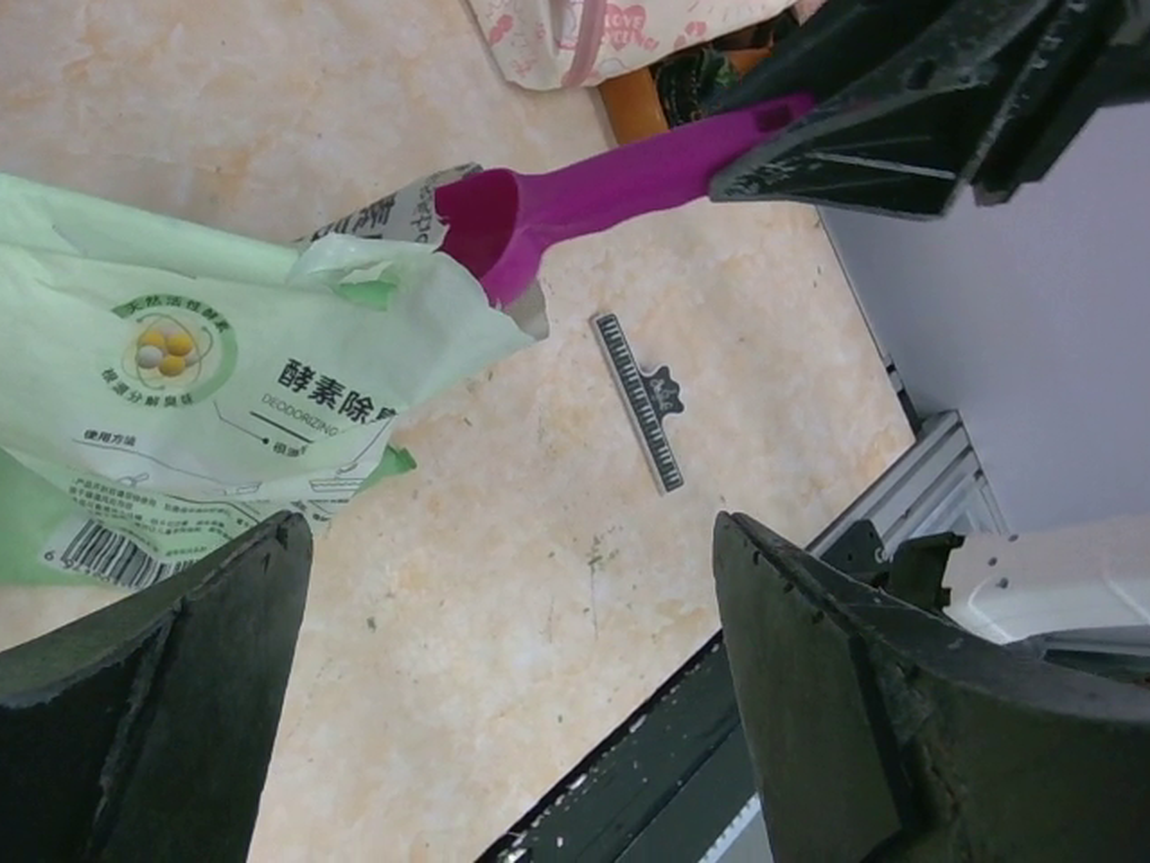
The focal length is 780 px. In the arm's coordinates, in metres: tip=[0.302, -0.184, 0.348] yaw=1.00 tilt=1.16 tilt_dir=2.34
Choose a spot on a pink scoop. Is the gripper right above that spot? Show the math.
Pink scoop: pixel (511, 214)
Going straight down, the gripper lands at: (230, 588)
Gap right in the image ≈ 0.059 m
Gap up in the image ≈ 0.136 m
Image right, in the arm's axes = (cos(yaw), sin(yaw)) = (cos(1.00), sin(1.00)) = (0.540, 0.841)
Image up, in the arm's axes = (-sin(yaw), cos(yaw)) = (-0.841, 0.540)
Move = gap right × image right + gap up × image up = 0.059 × (0.540, 0.841) + 0.136 × (-0.841, 0.540) = (-0.083, 0.123) m
Goal = tip + move = (0.302, -0.184) + (-0.083, 0.123) = (0.219, -0.061) m
Distance to move = √((-0.083)² + 0.123²) = 0.148 m
Lined up (within 0.02 m)? 0.148 ≥ 0.02, so no
